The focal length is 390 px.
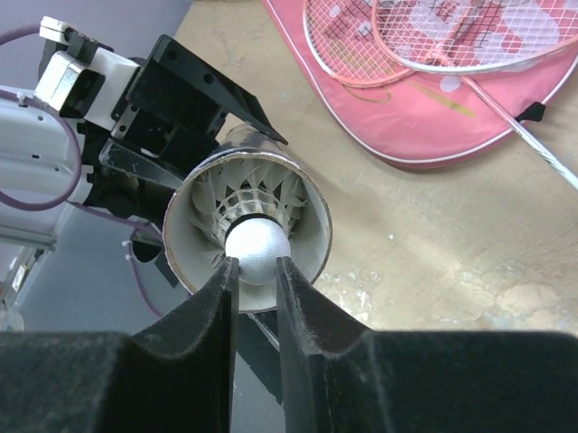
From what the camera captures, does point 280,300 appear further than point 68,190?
No

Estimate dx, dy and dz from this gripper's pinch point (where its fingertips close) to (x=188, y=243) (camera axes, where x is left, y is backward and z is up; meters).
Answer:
(0.035, -0.031, 0.005)

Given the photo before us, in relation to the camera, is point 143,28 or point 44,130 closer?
point 44,130

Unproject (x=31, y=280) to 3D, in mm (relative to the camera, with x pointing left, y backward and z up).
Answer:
(574, -826, -143)

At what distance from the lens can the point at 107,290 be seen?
2.162 feet

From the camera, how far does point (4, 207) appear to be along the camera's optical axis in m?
0.72

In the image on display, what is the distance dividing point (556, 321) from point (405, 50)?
0.30 metres

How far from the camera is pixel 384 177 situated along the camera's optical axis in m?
0.44

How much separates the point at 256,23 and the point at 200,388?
0.65m

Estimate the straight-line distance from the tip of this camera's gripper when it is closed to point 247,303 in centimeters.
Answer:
2.3

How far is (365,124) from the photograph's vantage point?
1.492 ft

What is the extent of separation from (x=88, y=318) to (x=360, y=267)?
0.52 meters

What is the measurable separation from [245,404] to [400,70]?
42.3 cm

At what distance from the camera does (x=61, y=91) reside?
0.875 feet

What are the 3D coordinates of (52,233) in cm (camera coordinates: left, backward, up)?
(50.6, -80.2, -3.6)

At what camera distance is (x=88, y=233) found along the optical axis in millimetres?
737

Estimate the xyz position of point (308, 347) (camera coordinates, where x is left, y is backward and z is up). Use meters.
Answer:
(-0.003, -0.065, -0.022)

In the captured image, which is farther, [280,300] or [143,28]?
[143,28]

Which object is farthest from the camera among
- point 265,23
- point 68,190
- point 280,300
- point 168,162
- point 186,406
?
point 265,23

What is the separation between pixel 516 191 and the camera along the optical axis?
367 mm

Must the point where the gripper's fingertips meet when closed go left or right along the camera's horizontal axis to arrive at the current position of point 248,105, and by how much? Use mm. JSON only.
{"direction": "left", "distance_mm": 23}

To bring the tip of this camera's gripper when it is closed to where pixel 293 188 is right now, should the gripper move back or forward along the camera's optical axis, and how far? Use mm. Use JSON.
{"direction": "forward", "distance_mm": 39}

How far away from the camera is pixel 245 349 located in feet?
1.54

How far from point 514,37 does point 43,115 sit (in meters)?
0.46

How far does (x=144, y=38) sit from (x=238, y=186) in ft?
2.29

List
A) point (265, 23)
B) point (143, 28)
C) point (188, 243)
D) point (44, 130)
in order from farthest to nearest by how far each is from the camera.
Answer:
point (143, 28)
point (265, 23)
point (44, 130)
point (188, 243)

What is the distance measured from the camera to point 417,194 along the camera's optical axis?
1.364 feet
